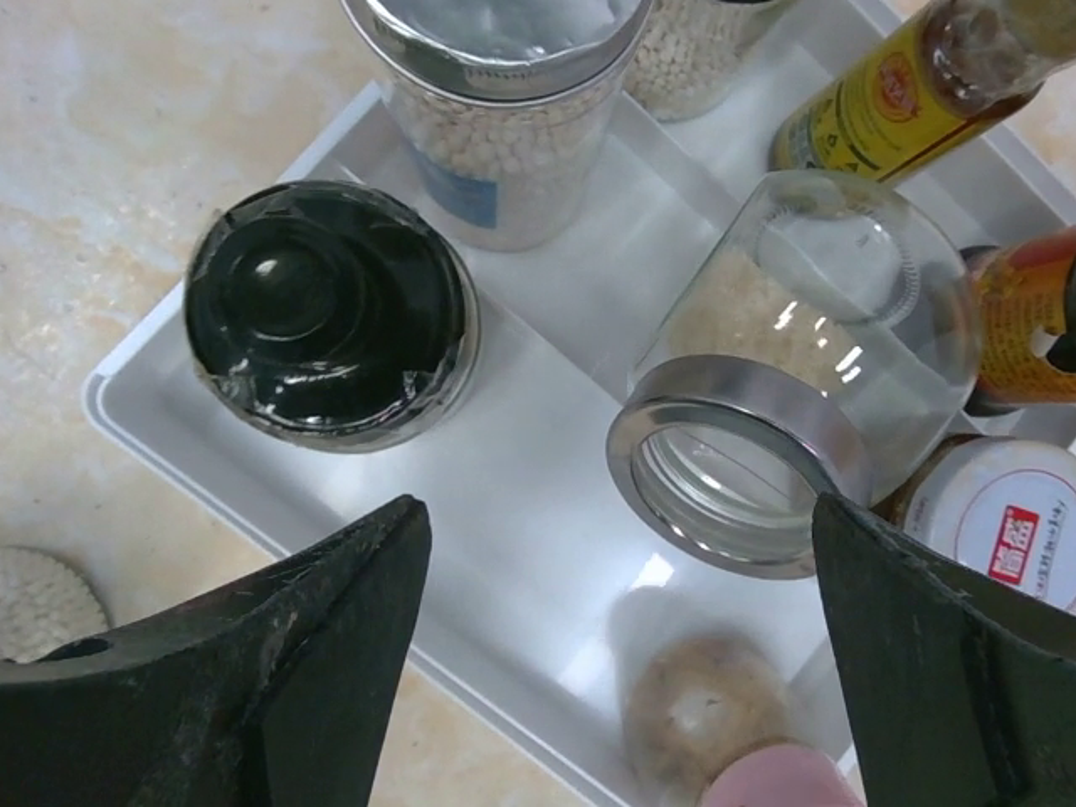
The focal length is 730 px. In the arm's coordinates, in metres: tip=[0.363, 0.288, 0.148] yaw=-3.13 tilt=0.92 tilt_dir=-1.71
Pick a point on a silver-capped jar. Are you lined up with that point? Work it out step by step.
Silver-capped jar: at (506, 66)
Where the gripper would land if it went straight down: (558, 476)
Offset right in the image ≈ -0.024 m
Offset up in the image ≈ 0.075 m
Image right, in the arm's axes = (cos(yaw), sin(yaw)) = (cos(-3.13), sin(-3.13)) = (-1.000, -0.012)
Image up, in the arm's axes = (-sin(yaw), cos(yaw)) = (0.012, -1.000)
Move = offset right × image right + offset up × image up = -0.024 × (-1.000, -0.012) + 0.075 × (0.012, -1.000) = (0.025, -0.075) m
New position = tip + move = (0.363, 0.288) + (0.025, -0.075) = (0.388, 0.213) m
Length of the move = √(0.025² + (-0.075)²) = 0.079 m
Lined up (within 0.02 m)? 0.079 ≥ 0.02, so no
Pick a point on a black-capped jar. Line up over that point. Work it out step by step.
Black-capped jar: at (328, 293)
Where the gripper would land if it went straight down: (558, 476)
Offset right in the image ≈ -0.053 m
Offset up in the image ≈ 0.038 m
Image right, in the arm's axes = (cos(yaw), sin(yaw)) = (cos(-3.13), sin(-3.13)) = (-1.000, -0.012)
Image up, in the arm's axes = (-sin(yaw), cos(yaw)) = (0.012, -1.000)
Move = offset right × image right + offset up × image up = -0.053 × (-1.000, -0.012) + 0.038 × (0.012, -1.000) = (0.053, -0.037) m
New position = tip + move = (0.363, 0.288) + (0.053, -0.037) = (0.416, 0.251) m
Length of the move = √(0.053² + (-0.037)²) = 0.065 m
Lined up to begin with (within 0.02 m)? 0.065 ≥ 0.02, so no
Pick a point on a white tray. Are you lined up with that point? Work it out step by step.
White tray: at (562, 592)
Where the gripper would land if it went straight down: (558, 476)
Offset right in the image ≈ 0.002 m
Offset up in the image ≈ -0.044 m
Image right, in the arm's axes = (cos(yaw), sin(yaw)) = (cos(-3.13), sin(-3.13)) = (-1.000, -0.012)
Image up, in the arm's axes = (-sin(yaw), cos(yaw)) = (0.012, -1.000)
Move = offset right × image right + offset up × image up = 0.002 × (-1.000, -0.012) + (-0.044) × (0.012, -1.000) = (-0.003, 0.044) m
New position = tip + move = (0.363, 0.288) + (-0.003, 0.044) = (0.360, 0.332) m
Length of the move = √((-0.003)² + 0.044²) = 0.044 m
Lined up (within 0.02 m)? 0.044 ≥ 0.02, so no
